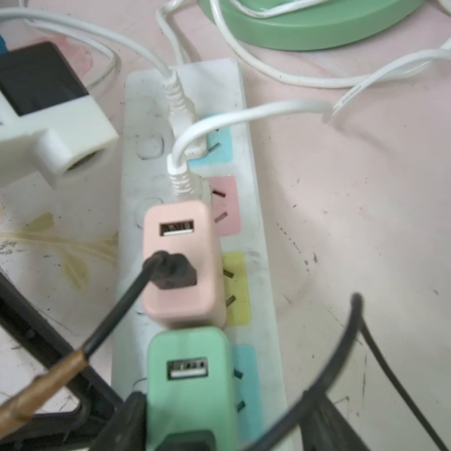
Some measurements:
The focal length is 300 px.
When rendering a z-buffer whose values increase with distance from the camera, which has the larger value, the green adapter near (192,416) or the power strip near (213,83)? Format: JSON
Answer: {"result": "the power strip"}
Suppose a cable pulls the beige adapter near (177,224) and the power strip near (213,83) toward the lens at the same speed. Does the beige adapter near (177,224) arrive first? Format: JSON
Answer: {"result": "yes"}
